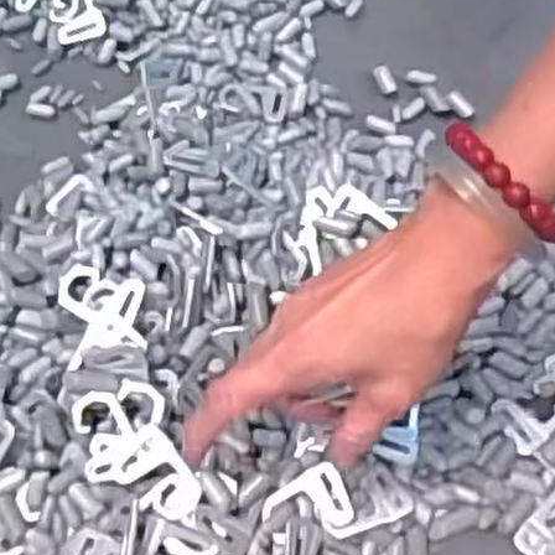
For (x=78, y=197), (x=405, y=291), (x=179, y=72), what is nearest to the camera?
(x=405, y=291)

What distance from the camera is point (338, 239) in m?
0.513

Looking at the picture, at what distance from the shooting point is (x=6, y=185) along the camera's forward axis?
543 mm

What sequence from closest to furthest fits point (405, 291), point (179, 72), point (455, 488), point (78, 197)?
point (405, 291) → point (455, 488) → point (78, 197) → point (179, 72)

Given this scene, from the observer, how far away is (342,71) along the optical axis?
57.1cm

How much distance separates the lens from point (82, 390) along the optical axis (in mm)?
433

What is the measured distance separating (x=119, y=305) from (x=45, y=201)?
10.3cm

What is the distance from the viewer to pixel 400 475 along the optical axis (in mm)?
462

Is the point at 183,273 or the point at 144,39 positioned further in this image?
the point at 144,39

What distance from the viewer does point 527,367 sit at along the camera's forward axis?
0.495 metres

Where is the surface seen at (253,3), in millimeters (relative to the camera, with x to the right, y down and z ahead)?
(-15, -168, 579)

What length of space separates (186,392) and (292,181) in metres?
0.140

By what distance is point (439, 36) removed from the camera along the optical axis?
0.575 meters

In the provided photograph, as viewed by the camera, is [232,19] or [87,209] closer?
[87,209]

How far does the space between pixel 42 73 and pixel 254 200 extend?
0.560 ft

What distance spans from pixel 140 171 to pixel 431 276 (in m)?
0.225

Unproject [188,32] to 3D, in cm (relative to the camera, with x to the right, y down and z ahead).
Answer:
(-5.5, -15.1, 58.1)

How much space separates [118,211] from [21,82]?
0.136 metres

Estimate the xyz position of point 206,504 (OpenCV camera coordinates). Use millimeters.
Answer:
(-33, 104, 430)

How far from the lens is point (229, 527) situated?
0.432 metres

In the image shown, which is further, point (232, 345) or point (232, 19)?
point (232, 19)

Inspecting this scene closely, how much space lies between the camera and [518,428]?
47.8cm

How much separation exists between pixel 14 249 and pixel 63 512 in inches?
6.18
